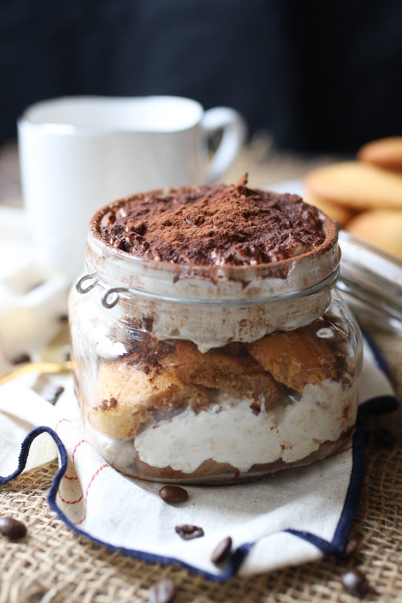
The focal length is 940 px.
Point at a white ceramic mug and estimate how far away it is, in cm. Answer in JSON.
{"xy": [112, 159], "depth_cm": 44.5}
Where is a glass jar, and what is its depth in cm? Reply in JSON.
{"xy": [212, 362], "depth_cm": 32.0}
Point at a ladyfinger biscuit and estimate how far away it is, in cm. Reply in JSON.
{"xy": [221, 371], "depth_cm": 32.0}
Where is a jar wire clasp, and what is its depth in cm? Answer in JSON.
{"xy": [108, 294], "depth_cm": 32.6}
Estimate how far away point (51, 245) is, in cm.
46.5
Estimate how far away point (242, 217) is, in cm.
34.7
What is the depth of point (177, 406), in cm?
32.1
